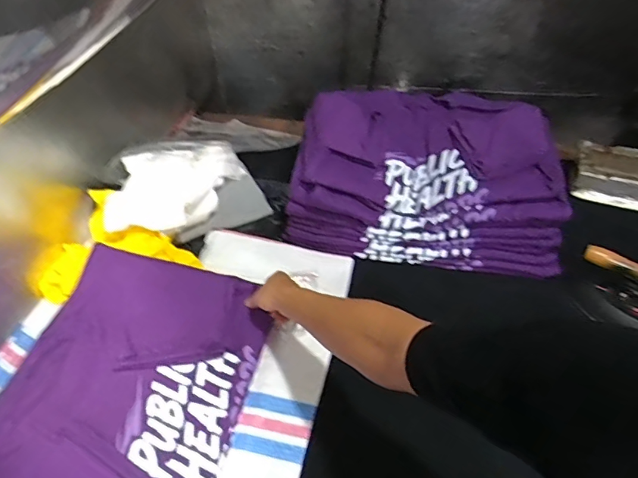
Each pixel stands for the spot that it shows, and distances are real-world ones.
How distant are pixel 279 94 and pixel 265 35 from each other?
0.204 m

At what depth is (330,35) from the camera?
56.03 inches

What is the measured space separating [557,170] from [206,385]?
2.479 feet

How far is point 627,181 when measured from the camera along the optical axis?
42.73 inches

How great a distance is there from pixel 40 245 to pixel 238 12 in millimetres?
862

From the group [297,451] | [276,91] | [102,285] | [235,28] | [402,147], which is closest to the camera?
[297,451]

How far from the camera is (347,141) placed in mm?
949

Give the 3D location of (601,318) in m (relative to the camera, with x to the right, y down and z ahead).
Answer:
(0.546, 0.154, 0.911)

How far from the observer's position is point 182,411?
29.04 inches

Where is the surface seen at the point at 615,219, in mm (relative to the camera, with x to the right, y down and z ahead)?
(702, -47, 1116)

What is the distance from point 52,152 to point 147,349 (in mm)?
439

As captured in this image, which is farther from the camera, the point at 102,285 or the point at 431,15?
the point at 431,15

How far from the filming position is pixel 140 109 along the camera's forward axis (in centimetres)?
117.9

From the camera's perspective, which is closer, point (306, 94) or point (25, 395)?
point (25, 395)

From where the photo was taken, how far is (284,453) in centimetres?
71.5

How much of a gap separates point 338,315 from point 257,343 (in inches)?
10.77

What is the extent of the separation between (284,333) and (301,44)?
0.960 meters

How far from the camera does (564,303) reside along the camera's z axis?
3.060 feet

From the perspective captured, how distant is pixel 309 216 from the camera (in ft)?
3.067

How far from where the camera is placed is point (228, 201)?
1013 mm

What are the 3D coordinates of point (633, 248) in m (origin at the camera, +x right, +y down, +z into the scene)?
(0.732, 0.021, 1.097)

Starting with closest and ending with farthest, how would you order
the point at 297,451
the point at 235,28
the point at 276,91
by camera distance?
the point at 297,451
the point at 235,28
the point at 276,91

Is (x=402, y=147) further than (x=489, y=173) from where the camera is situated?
Yes
